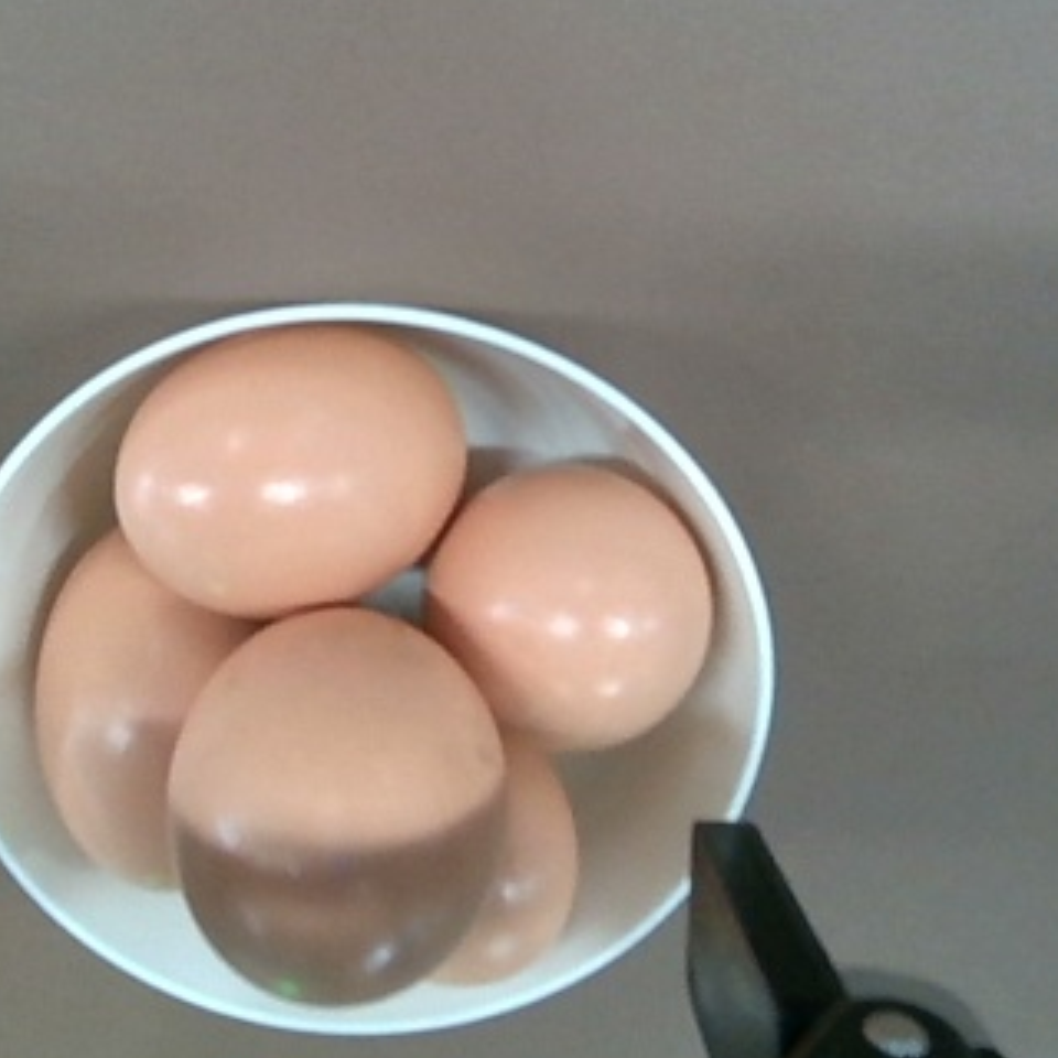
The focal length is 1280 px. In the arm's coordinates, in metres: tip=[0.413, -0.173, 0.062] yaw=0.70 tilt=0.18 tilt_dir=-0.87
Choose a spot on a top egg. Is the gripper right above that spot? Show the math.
Top egg: at (338, 795)
Going straight down, the gripper lands at: (336, 851)
Offset right in the picture ~ 0.001 m
Offset up in the picture ~ 0.012 m
Picture right, in the arm's axes = (cos(yaw), sin(yaw)) = (cos(0.70), sin(0.70)) = (0.765, 0.644)
Picture up, in the arm's axes = (-sin(yaw), cos(yaw)) = (-0.644, 0.765)
Move = offset right * picture right + offset up * picture up = 0.001 * (0.765, 0.644) + 0.012 * (-0.644, 0.765) = (-0.007, 0.010) m
Target = tip + move = (0.413, -0.173) + (-0.007, 0.010) = (0.406, -0.163) m
Distance to move = sqrt((-0.007)**2 + 0.010**2) = 0.012 m
Lined up (within 0.02 m)? 0.012 < 0.02, so yes
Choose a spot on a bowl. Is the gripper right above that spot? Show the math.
Bowl: at (8, 547)
Going straight down, the gripper lands at: (336, 851)
Offset right in the picture ~ -0.049 m
Offset up in the picture ~ 0.029 m
Picture right, in the arm's axes = (cos(yaw), sin(yaw)) = (cos(0.70), sin(0.70)) = (0.765, 0.644)
Picture up, in the arm's axes = (-sin(yaw), cos(yaw)) = (-0.644, 0.765)
Move = offset right * picture right + offset up * picture up = -0.049 * (0.765, 0.644) + 0.029 * (-0.644, 0.765) = (-0.056, -0.009) m
Target = tip + move = (0.413, -0.173) + (-0.056, -0.009) = (0.357, -0.182) m
Distance to move = sqrt((-0.056)**2 + (-0.009)**2) = 0.057 m
Lined up (within 0.02 m)? 0.057 >= 0.02, so no
